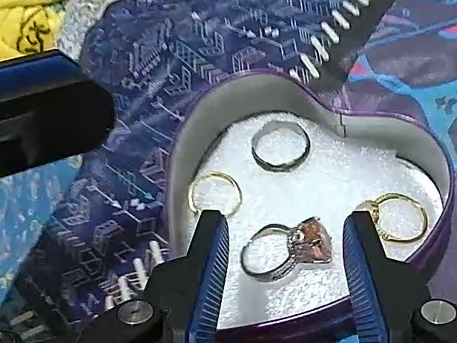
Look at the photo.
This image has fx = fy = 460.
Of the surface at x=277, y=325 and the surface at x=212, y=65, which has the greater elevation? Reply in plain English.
The one that's higher is the surface at x=277, y=325.
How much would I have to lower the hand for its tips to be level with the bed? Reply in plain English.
The tool tip's height over the bed is 3.7 cm.
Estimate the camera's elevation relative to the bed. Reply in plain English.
The camera is 16.1 cm above the bed.
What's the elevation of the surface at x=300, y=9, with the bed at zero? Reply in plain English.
The surface at x=300, y=9 is 0.0 cm above the bed.
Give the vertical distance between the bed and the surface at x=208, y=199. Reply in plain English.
The surface at x=208, y=199 is 1.9 cm above the bed.
